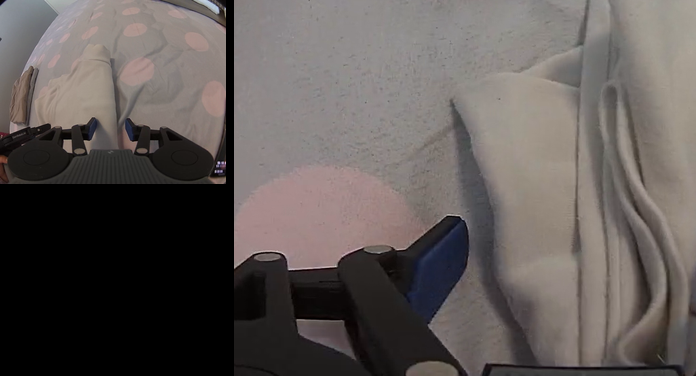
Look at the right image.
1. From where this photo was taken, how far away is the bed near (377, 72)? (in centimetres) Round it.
Estimated at 17cm.
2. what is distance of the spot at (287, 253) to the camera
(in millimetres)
154mm or so.
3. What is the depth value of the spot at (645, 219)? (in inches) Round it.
It's roughly 5in from the lens.
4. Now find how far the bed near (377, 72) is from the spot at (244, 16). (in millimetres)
57mm
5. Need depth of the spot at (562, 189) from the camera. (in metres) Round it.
The depth is 0.15m.
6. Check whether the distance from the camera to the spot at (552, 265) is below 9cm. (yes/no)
No
